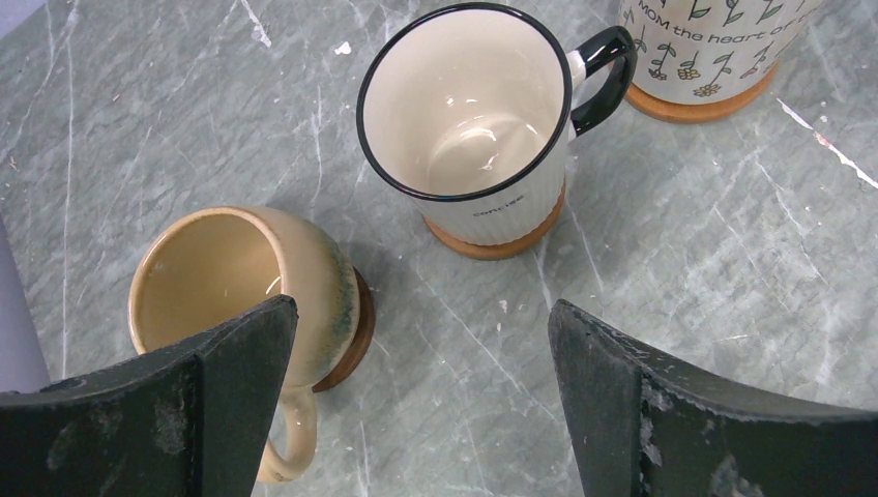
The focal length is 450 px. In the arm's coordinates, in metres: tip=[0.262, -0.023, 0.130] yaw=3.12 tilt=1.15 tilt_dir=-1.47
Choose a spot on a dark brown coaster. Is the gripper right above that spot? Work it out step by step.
Dark brown coaster: pixel (486, 253)
Spot straight below the gripper: (481, 330)
Error right in the image ≈ 0.005 m
Error up in the image ≈ 0.044 m
Image right, in the arm's axes = (cos(yaw), sin(yaw)) = (cos(3.12), sin(3.12)) = (-1.000, 0.022)
Image up, in the arm's axes = (-sin(yaw), cos(yaw)) = (-0.022, -1.000)
Move = error right × image right + error up × image up = 0.005 × (-1.000, 0.022) + 0.044 × (-0.022, -1.000) = (-0.006, -0.044) m
Goal = tip + move = (0.262, -0.023) + (-0.006, -0.044) = (0.256, -0.067) m
Length of the move = √((-0.006)² + (-0.044)²) = 0.044 m
Lined up (within 0.02 m)? 0.044 ≥ 0.02, so no
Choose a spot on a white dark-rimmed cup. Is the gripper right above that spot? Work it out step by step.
White dark-rimmed cup: pixel (467, 123)
Spot straight below the gripper: (481, 330)
Error right in the image ≈ 0.002 m
Error up in the image ≈ 0.106 m
Image right, in the arm's axes = (cos(yaw), sin(yaw)) = (cos(3.12), sin(3.12)) = (-1.000, 0.022)
Image up, in the arm's axes = (-sin(yaw), cos(yaw)) = (-0.022, -1.000)
Move = error right × image right + error up × image up = 0.002 × (-1.000, 0.022) + 0.106 × (-0.022, -1.000) = (-0.004, -0.106) m
Goal = tip + move = (0.262, -0.023) + (-0.004, -0.106) = (0.258, -0.129) m
Length of the move = √((-0.004)² + (-0.106)²) = 0.106 m
Lined up (within 0.02 m)? 0.106 ≥ 0.02, so no
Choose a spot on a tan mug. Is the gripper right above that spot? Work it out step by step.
Tan mug: pixel (233, 256)
Spot straight below the gripper: (481, 330)
Error right in the image ≈ -0.130 m
Error up in the image ≈ 0.036 m
Image right, in the arm's axes = (cos(yaw), sin(yaw)) = (cos(3.12), sin(3.12)) = (-1.000, 0.022)
Image up, in the arm's axes = (-sin(yaw), cos(yaw)) = (-0.022, -1.000)
Move = error right × image right + error up × image up = -0.130 × (-1.000, 0.022) + 0.036 × (-0.022, -1.000) = (0.129, -0.039) m
Goal = tip + move = (0.262, -0.023) + (0.129, -0.039) = (0.391, -0.062) m
Length of the move = √(0.129² + (-0.039)²) = 0.135 m
Lined up (within 0.02 m)? 0.135 ≥ 0.02, so no
